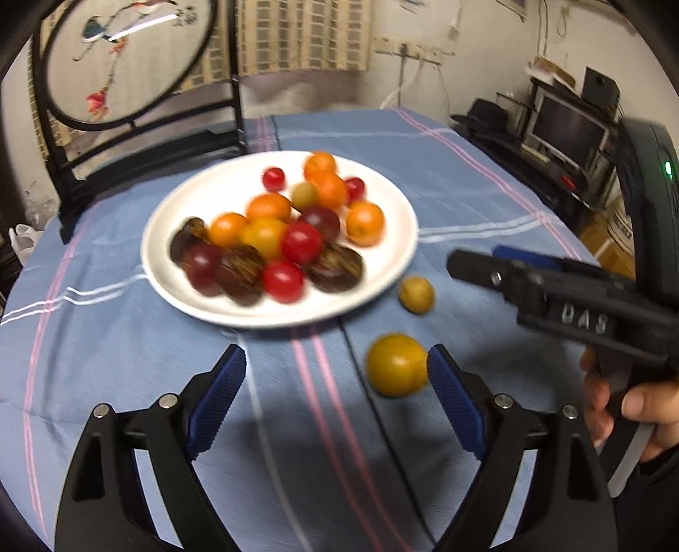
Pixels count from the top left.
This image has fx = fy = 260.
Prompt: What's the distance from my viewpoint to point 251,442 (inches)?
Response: It's roughly 5.1 inches from the lens.

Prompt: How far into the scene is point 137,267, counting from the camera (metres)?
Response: Somewhere near 0.208 metres.

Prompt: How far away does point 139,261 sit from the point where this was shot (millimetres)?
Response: Close to 221 millimetres.

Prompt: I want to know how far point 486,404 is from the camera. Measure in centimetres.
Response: I'd say 6.7 centimetres.

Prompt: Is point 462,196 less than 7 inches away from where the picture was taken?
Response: No

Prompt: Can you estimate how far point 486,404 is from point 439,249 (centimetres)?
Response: Around 19.5 centimetres.

